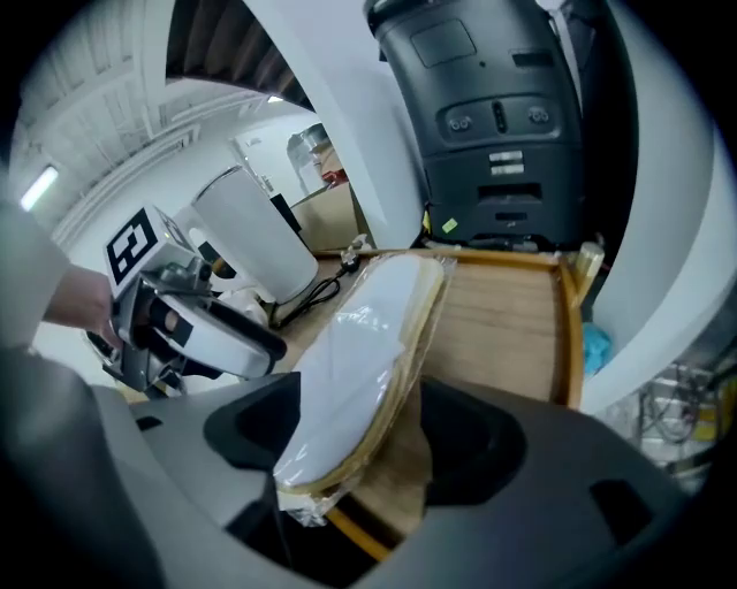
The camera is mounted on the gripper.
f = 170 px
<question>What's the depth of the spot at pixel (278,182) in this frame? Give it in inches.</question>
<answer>102.6 in</answer>
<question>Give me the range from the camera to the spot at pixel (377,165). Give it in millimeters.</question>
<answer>537 mm</answer>
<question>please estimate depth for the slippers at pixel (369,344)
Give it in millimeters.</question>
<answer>144 mm</answer>
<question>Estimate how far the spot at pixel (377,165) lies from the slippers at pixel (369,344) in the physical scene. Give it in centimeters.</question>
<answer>64.2 cm</answer>
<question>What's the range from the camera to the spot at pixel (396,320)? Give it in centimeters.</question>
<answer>15.4 cm</answer>
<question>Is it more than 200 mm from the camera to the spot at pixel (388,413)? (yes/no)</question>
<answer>no</answer>
